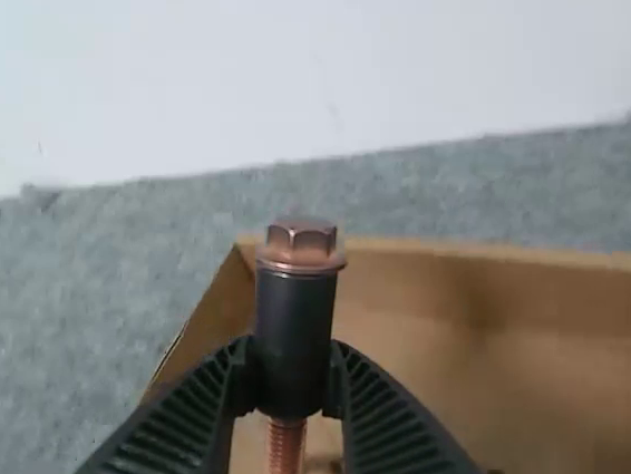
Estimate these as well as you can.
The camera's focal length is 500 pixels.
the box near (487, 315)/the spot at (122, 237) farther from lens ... The spot at (122, 237).
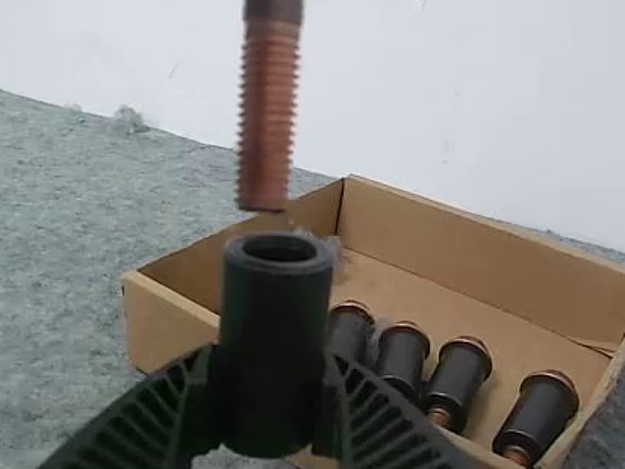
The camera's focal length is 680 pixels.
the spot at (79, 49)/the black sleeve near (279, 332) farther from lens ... The spot at (79, 49).
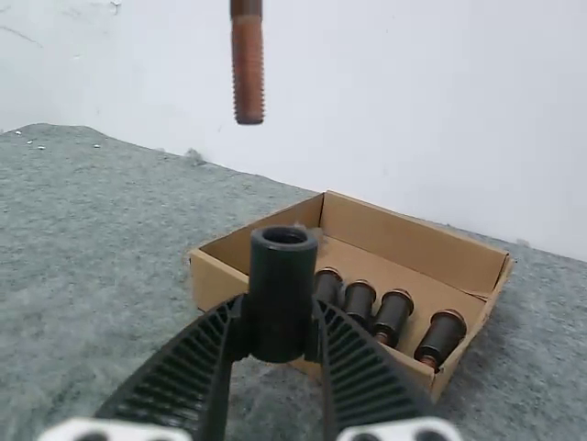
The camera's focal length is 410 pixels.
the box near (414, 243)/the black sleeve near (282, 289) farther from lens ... The box.
